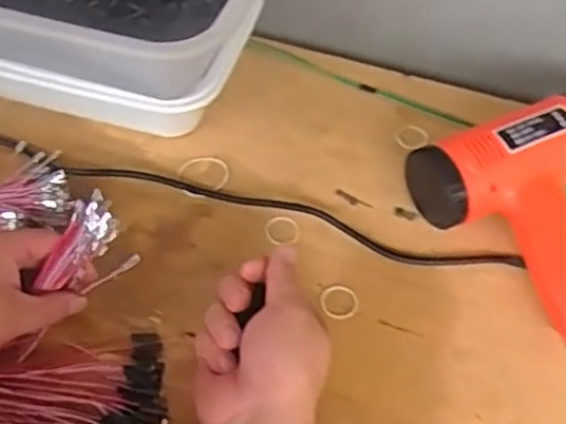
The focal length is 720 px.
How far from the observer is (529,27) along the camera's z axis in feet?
2.31

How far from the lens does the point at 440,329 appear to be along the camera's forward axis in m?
0.56

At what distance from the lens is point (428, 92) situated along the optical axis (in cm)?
71.1

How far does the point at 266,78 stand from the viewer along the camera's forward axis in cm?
71.7

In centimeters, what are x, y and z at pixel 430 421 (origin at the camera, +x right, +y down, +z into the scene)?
(10.2, 14.6, 52.0)

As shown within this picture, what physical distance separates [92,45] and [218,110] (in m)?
0.18

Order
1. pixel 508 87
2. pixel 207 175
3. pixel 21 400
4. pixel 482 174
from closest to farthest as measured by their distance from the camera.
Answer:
pixel 21 400 < pixel 482 174 < pixel 207 175 < pixel 508 87

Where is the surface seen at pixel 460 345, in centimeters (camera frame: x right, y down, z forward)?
(13.3, 10.0, 55.8)

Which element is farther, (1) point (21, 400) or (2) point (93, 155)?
(2) point (93, 155)

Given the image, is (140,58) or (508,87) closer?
(140,58)

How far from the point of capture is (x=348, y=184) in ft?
2.10

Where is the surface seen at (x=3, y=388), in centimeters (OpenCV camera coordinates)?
(-20.1, 12.7, 51.5)

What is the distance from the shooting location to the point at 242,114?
0.68 meters

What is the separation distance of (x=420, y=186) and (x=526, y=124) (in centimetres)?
9.9

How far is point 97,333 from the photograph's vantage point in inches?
21.60

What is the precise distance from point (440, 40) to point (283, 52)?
0.16 metres

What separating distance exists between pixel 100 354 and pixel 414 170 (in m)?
0.29

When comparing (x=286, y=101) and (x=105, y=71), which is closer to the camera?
(x=105, y=71)

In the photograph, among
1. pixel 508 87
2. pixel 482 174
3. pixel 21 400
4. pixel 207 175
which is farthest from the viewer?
pixel 508 87

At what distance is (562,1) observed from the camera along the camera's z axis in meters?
0.68

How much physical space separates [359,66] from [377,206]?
18.7 centimetres

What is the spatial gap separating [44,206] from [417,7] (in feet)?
1.36

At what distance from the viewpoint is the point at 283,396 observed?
43.3 centimetres
